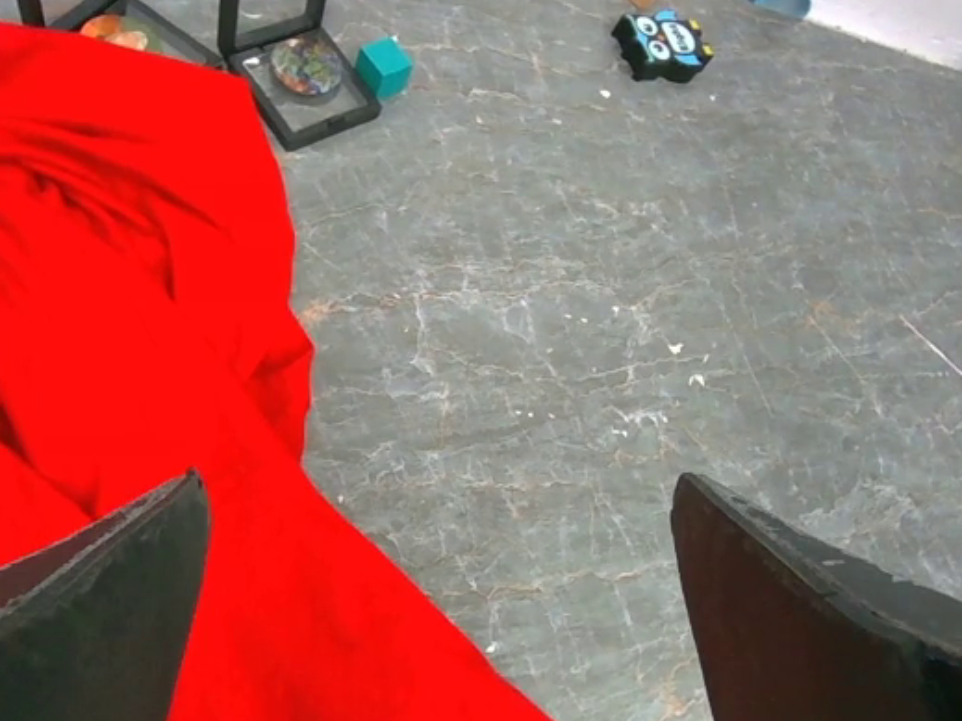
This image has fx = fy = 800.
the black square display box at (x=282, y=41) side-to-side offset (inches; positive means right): -3.9
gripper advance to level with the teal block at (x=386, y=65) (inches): 15.2
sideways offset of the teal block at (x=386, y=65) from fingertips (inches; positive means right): -1.4
